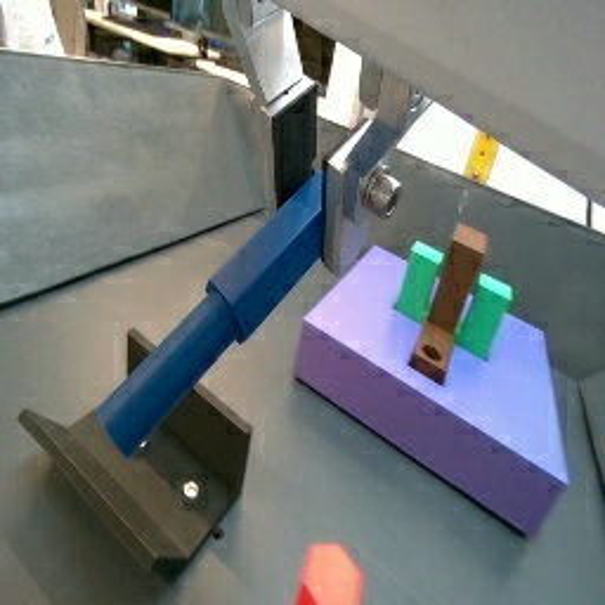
Input: How long would a straight line from point (291, 204) to point (537, 180) be in mm?
Output: Roughly 602 millimeters
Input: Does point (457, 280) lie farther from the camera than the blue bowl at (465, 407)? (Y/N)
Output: Not in the image
Input: Can you tell me whether point (495, 204) or point (322, 558) is closer to the camera?
Output: Point (322, 558)
